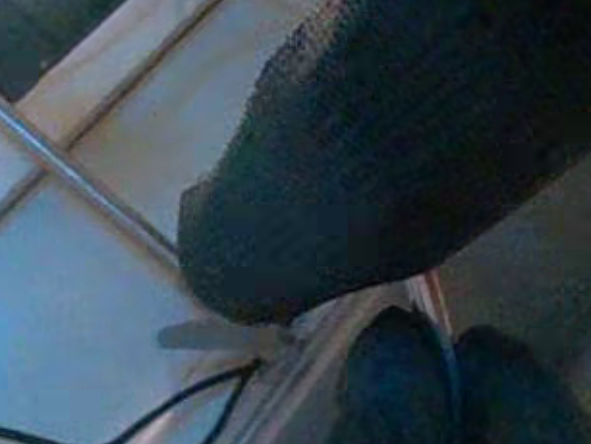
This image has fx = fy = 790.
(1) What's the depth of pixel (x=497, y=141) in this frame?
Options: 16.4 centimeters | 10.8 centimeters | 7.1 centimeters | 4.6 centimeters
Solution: 7.1 centimeters
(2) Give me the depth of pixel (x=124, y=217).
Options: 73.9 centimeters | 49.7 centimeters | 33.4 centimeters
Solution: 49.7 centimeters
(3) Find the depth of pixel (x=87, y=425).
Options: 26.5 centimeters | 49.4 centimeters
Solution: 49.4 centimeters
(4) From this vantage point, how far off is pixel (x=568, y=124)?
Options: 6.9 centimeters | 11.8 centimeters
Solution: 6.9 centimeters
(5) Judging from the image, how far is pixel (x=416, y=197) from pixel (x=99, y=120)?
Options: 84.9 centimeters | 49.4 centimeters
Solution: 49.4 centimeters
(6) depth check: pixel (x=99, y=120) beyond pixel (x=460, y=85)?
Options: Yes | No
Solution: Yes
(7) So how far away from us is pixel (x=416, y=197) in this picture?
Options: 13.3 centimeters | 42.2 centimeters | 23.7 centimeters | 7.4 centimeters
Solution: 7.4 centimeters
